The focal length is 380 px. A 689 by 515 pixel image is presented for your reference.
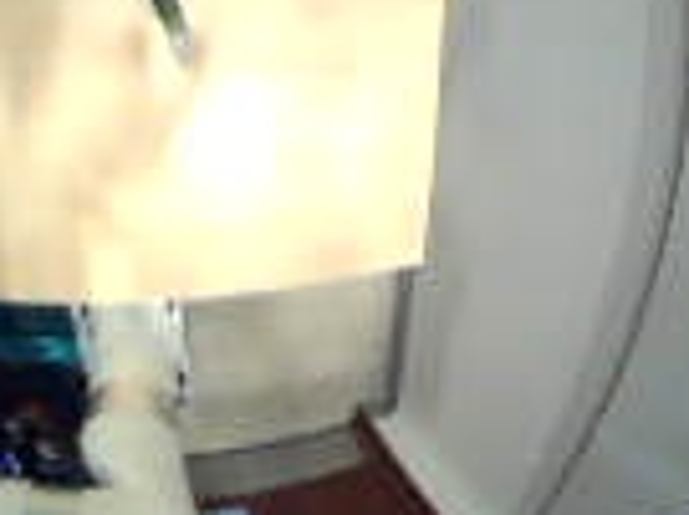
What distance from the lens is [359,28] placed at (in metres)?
0.361

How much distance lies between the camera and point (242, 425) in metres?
1.540

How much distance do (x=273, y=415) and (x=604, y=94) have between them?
1552mm

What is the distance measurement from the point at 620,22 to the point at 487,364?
38.65 inches

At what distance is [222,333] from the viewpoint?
51.15 inches

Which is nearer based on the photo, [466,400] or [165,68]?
[165,68]

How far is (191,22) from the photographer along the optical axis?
298 mm

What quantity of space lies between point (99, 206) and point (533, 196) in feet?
2.855

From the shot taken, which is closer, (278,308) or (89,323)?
(89,323)

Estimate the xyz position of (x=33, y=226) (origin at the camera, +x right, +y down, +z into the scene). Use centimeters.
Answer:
(-31.4, -0.2, 33.5)

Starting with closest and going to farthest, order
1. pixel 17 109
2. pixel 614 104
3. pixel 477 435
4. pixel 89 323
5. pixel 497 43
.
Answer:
pixel 17 109, pixel 89 323, pixel 614 104, pixel 497 43, pixel 477 435

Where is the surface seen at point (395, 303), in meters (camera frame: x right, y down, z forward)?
(0.193, 0.181, 1.536)

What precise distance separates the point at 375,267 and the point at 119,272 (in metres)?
0.306

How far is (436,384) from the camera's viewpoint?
1.434 meters

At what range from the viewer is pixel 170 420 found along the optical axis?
1.246ft

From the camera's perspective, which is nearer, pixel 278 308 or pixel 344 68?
pixel 344 68

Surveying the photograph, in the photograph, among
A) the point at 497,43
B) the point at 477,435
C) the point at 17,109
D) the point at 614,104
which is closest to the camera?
the point at 17,109

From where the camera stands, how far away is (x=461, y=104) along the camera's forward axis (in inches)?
39.37

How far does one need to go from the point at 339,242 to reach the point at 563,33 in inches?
26.40

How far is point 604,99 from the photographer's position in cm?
62.4

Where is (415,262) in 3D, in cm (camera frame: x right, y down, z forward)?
(9.9, 1.0, 55.1)

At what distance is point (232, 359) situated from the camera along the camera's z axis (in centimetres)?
136.4

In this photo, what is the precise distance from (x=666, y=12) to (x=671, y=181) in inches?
12.13
